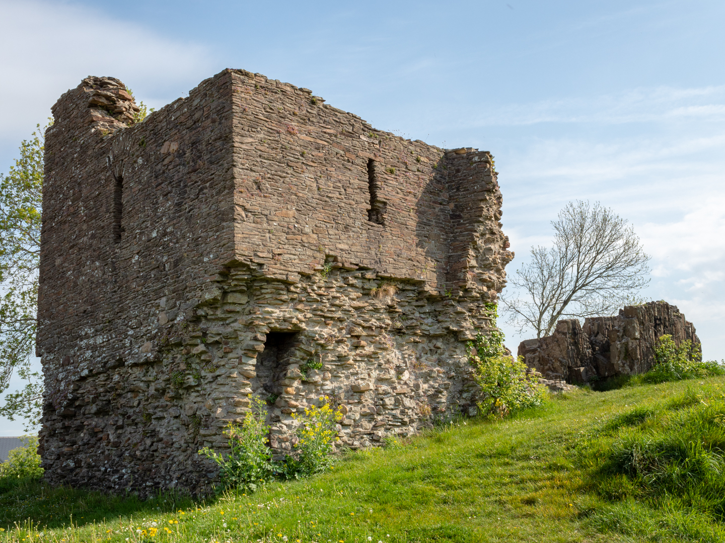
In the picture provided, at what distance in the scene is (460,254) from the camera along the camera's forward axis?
41.5ft

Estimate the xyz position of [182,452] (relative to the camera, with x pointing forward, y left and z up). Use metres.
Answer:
(9.66, 2.86, -2.88)

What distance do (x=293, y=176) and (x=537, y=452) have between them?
19.0ft

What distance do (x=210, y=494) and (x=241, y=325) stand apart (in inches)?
97.9

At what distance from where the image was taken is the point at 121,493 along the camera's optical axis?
34.8 ft

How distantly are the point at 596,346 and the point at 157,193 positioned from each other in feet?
36.7

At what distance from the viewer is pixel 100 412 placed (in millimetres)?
11687

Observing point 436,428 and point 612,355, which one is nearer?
point 436,428

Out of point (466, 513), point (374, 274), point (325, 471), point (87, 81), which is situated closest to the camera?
point (466, 513)

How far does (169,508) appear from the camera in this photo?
8798 mm

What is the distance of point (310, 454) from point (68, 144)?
912 centimetres

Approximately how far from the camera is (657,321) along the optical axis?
15.4 metres

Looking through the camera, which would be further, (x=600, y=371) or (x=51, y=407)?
(x=600, y=371)

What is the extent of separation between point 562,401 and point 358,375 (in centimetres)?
481

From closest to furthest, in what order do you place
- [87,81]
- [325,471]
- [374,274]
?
[325,471], [374,274], [87,81]

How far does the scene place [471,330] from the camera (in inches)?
490

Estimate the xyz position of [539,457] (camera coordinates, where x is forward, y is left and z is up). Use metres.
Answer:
(8.20, -2.34, -2.47)

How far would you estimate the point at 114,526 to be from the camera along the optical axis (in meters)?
7.88

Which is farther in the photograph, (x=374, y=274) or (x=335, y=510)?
(x=374, y=274)

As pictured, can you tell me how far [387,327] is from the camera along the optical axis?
37.5 feet

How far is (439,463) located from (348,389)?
2328 millimetres

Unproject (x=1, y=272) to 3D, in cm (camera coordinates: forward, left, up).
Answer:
(1928, 1154, -2)

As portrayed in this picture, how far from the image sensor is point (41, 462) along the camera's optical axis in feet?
43.8
